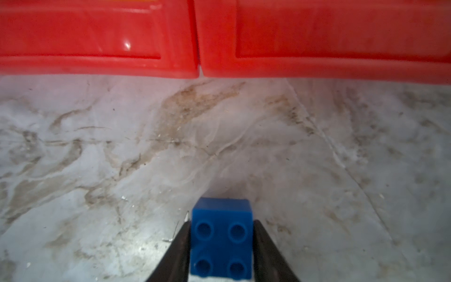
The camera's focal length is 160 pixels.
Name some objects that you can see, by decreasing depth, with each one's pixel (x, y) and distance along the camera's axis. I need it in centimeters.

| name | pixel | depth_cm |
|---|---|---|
| red plastic bin | [156, 37] | 6.5 |
| red plastic bin | [406, 40] | 6.1 |

